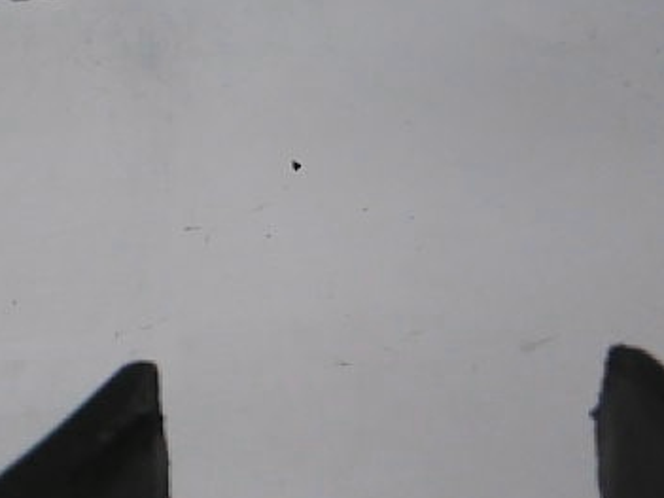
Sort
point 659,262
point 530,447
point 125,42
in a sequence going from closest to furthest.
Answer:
point 530,447 → point 659,262 → point 125,42

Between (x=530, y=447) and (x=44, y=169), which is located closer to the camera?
(x=530, y=447)

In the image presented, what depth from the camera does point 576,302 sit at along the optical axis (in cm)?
41.0

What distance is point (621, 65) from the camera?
1.559 feet

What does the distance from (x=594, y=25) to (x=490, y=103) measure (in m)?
0.081

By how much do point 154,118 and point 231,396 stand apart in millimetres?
148

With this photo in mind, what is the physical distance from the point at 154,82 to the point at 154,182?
60 millimetres

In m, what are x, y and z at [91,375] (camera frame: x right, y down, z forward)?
(-0.098, 0.051, 0.395)

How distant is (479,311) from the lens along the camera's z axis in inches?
16.07

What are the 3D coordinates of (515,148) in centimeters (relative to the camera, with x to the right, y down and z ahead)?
(9.0, -4.9, 45.0)

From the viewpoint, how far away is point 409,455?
0.378 metres

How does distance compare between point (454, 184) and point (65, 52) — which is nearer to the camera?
point (454, 184)

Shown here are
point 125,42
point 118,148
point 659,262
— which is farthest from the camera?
point 125,42

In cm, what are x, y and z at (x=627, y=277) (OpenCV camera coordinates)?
(13.3, 1.3, 41.6)

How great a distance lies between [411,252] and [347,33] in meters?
0.134

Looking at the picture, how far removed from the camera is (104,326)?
1.331 feet

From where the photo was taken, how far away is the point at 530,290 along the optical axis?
413 mm

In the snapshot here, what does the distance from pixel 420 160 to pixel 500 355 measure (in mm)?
104

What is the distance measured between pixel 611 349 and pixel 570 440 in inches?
1.83

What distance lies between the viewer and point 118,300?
0.411 metres

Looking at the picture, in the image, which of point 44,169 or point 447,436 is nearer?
point 447,436

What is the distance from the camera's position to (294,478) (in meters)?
0.374

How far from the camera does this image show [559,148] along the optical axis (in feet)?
1.477
